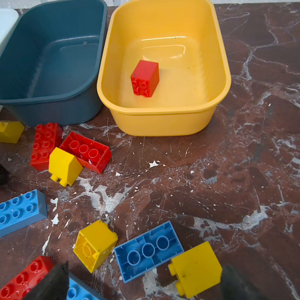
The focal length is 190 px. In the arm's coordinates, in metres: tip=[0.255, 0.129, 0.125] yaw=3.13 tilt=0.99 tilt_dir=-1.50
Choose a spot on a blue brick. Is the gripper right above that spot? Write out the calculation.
Blue brick: at (147, 251)
Spot straight below the gripper: (153, 276)
Offset right in the picture ≈ -0.004 m
Offset up in the picture ≈ 0.021 m
Picture right, in the arm's axes = (cos(yaw), sin(yaw)) = (cos(3.13), sin(3.13)) = (-1.000, 0.012)
Picture up, in the arm's axes = (-sin(yaw), cos(yaw)) = (-0.012, -1.000)
Move = offset right × picture right + offset up × picture up = -0.004 × (-1.000, 0.012) + 0.021 × (-0.012, -1.000) = (0.004, -0.021) m
New position = tip + move = (0.255, 0.129) + (0.004, -0.021) = (0.259, 0.108) m
Distance to move = √(0.004² + (-0.021)²) = 0.021 m
Lined up (within 0.02 m)? 0.021 ≥ 0.02, so no
